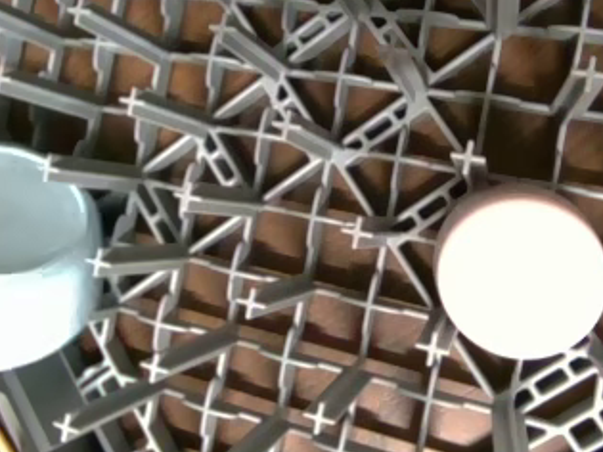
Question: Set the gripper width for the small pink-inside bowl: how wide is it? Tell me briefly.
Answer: 5.6 cm or so.

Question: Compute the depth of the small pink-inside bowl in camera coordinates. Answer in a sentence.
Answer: Its depth is about 21.3 cm.

